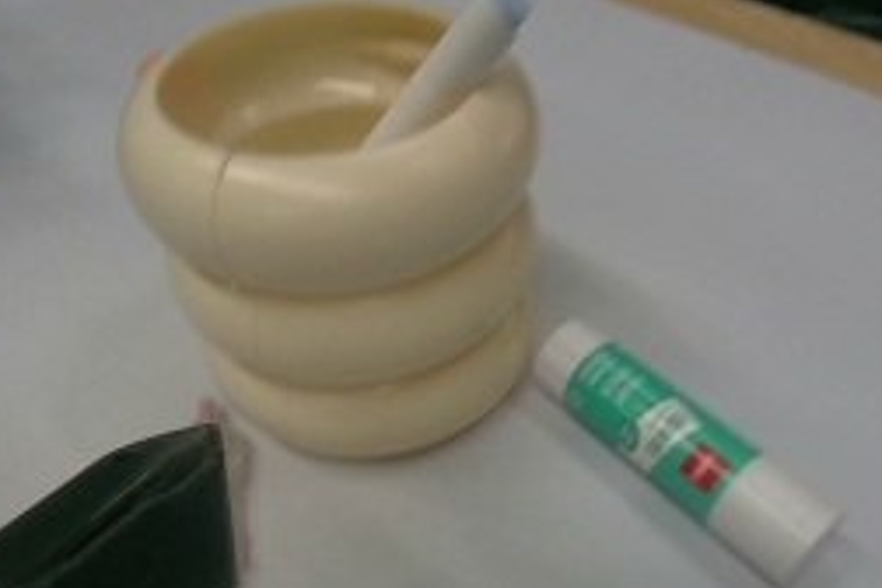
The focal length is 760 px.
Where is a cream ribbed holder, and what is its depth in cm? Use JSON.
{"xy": [351, 253], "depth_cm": 16.3}
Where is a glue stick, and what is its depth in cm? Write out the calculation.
Location: (677, 442)
Edge pixels: (542, 346), (812, 552)
Apparent size = √((812 − 542)² + (552 − 346)²) = 340 px
Real size ≈ 9.6 cm
Distance = focal length × real size ÷ apparent size = 760 × 9.6 ÷ 340 = 21.5 cm
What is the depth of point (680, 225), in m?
0.300
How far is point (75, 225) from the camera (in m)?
0.302
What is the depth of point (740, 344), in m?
0.259
